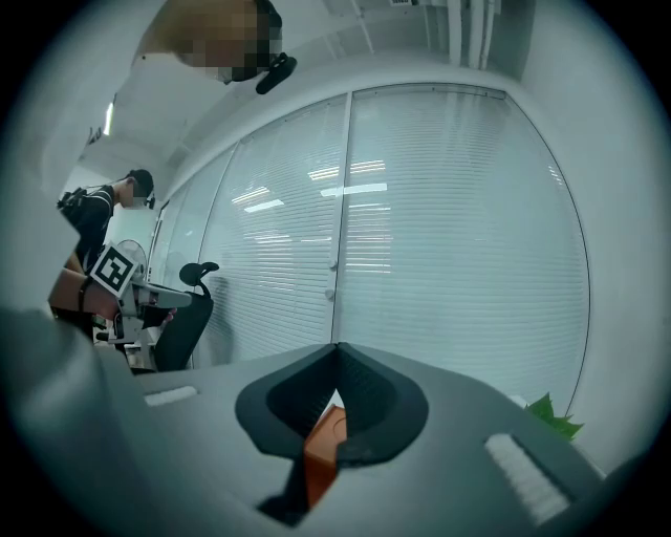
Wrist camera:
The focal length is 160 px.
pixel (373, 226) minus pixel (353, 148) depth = -3 inches
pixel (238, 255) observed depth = 31 inches
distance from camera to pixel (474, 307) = 15 inches
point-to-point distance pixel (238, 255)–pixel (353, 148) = 31 inches
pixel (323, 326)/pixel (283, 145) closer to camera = Pixel (323, 326)
